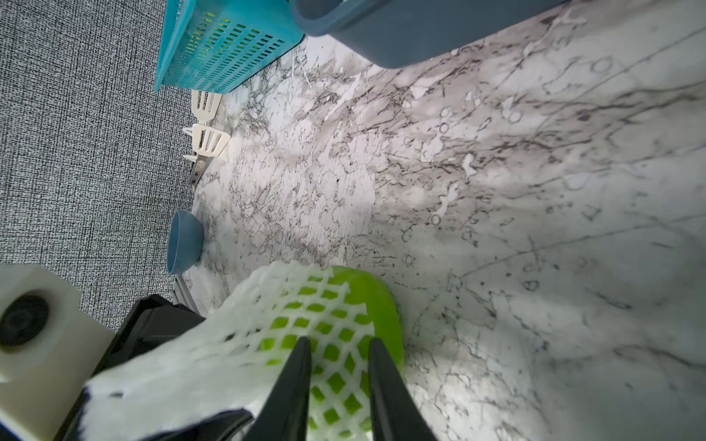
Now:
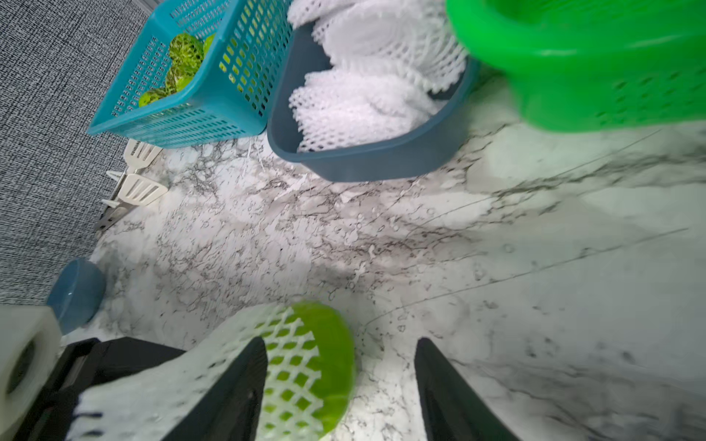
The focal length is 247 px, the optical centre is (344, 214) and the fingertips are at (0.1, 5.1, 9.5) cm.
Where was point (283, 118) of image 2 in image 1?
out of view
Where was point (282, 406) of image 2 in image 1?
[330, 398]
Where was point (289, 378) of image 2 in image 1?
[339, 360]
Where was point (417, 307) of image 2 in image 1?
[563, 249]
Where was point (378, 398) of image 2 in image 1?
[487, 384]
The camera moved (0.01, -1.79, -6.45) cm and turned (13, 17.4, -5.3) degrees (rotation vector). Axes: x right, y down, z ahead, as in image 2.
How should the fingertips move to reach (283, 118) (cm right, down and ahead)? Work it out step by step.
Match in image 1: out of view, so can't triangulate
Depth by eye: about 22.5 cm
Right of the camera: about -5.5 cm
Down from the camera: about -8.1 cm
Offset = (right, down, depth) - fingertips = (-5.5, -8.1, 22.5) - (0.1, 5.1, 9.5) = (-5.6, -13.2, 13.0) cm
Between the fingers? no
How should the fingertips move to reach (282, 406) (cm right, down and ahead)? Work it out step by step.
Match in image 1: (330, 398)
Lens distortion: small
Without the rotation = (330, 398) rotated by (-13, -17.4, 5.3) degrees = (209, 523)
Shift in y = 523 - 406 = 117 px
Pixels from centre = 523 - 214 = 309 px
Depth = (focal length * move down - pixels from centre * move ahead) / shift = (247 * (-1.79) - 309 * (-6.45)) / 117 = (-442.13 - (-1993.05)) / 117 = 1550.92 / 117 = 13.3 cm
Right of the camera: about -3.3 cm
Down from the camera: about 9.7 cm
Offset = (right, down, depth) - fingertips = (-3.3, 9.7, 13.3) - (0.1, 5.1, 9.5) = (-3.4, 4.6, 3.8) cm
Between the fingers? no
